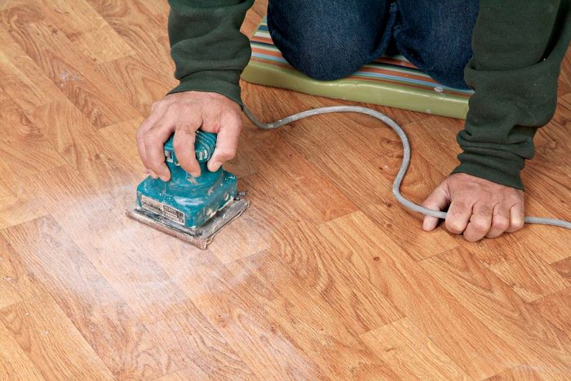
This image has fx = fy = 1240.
- How far from the camera would you say the green kneeling pad at (359, 84) is, in feet? Digits only.
= 5.1
